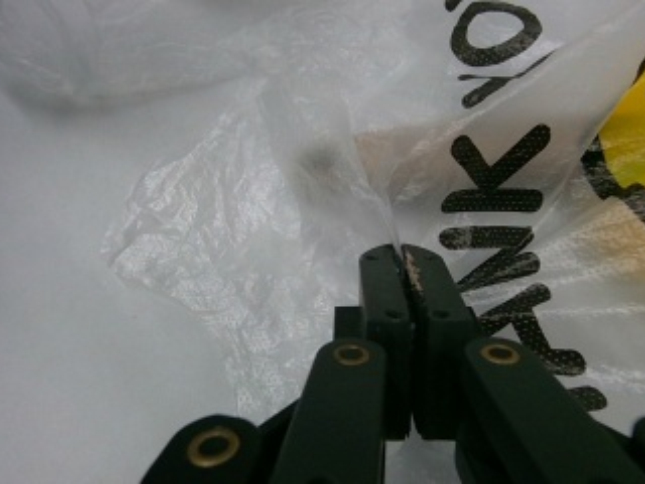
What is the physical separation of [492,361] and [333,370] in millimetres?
24

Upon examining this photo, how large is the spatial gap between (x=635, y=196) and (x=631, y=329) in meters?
0.037

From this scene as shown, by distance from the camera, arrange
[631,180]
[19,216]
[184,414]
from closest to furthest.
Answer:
1. [631,180]
2. [184,414]
3. [19,216]

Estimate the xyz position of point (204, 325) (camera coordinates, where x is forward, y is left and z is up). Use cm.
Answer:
(14.0, 3.7, -2.6)

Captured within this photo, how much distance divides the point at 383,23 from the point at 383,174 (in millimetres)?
77

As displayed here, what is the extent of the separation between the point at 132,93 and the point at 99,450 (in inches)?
5.51

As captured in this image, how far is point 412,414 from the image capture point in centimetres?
7.9

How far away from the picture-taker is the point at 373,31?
17.5 cm

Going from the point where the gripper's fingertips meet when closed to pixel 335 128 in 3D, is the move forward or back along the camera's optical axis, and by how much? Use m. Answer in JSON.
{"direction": "forward", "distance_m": 0.048}

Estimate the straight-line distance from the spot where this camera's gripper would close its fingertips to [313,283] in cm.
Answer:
2.4

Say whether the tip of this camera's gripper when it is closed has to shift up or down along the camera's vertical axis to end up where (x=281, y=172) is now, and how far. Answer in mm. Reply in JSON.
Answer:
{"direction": "up", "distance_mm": 31}

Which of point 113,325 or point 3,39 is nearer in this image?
point 113,325

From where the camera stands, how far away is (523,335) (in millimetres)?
96

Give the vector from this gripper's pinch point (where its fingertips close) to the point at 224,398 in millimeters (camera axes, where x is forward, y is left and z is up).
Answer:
(18, 45, -39)

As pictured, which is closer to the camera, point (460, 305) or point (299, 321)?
point (460, 305)

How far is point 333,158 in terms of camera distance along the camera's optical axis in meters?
0.151

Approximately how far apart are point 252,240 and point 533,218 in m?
0.088

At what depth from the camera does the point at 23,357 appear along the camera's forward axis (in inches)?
5.97

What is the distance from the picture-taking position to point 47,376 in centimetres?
14.6

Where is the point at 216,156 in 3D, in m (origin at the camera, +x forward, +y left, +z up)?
(0.168, 0.039, 0.032)

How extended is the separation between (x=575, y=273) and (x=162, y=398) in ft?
0.394

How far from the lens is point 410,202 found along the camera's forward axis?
13.3 centimetres

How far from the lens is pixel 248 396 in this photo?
128mm

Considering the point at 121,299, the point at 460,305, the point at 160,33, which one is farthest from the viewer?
the point at 160,33

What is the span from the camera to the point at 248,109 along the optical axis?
175mm

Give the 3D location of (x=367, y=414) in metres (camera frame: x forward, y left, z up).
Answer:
(0.055, -0.006, -0.022)
